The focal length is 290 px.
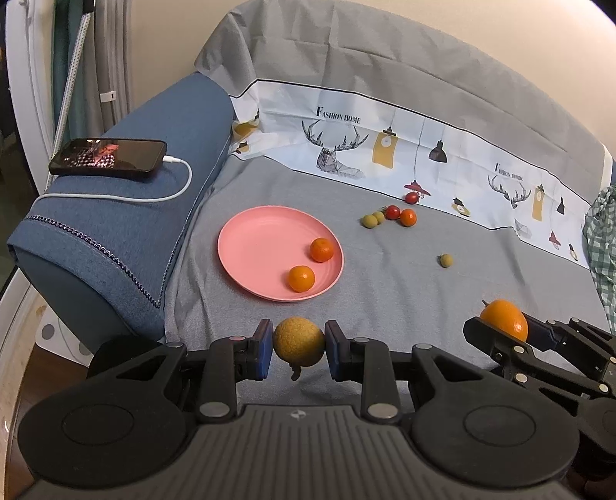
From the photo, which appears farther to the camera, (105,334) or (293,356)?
(105,334)

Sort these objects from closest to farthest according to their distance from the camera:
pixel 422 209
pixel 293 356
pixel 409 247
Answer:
pixel 293 356 < pixel 409 247 < pixel 422 209

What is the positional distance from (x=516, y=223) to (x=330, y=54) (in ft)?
2.388

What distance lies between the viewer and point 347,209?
58.7 centimetres

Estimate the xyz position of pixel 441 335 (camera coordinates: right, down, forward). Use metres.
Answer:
(0.230, 0.126, 0.414)

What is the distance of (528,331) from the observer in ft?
0.486

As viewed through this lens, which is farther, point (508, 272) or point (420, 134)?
point (420, 134)

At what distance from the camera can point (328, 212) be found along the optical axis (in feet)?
1.859

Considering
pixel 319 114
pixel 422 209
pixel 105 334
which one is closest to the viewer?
pixel 105 334

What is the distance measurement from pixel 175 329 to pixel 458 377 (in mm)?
323

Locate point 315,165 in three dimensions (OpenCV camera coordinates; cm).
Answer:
(3.7, -22.4, 67.2)

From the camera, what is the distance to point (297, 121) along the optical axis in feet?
2.346

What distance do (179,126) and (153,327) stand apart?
1.061 ft

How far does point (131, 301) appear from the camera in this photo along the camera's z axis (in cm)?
25.4

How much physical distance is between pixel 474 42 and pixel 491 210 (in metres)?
0.555

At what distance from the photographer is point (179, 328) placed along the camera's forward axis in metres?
0.327

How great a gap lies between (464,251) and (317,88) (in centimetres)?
54.4

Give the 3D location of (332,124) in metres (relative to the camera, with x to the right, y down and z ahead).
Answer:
(0.087, -0.360, 0.709)

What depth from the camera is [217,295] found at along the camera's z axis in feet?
1.252

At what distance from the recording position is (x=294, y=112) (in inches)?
27.51

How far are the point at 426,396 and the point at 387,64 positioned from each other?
0.790m

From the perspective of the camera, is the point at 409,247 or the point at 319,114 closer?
the point at 409,247

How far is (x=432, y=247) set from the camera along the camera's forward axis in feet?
1.824
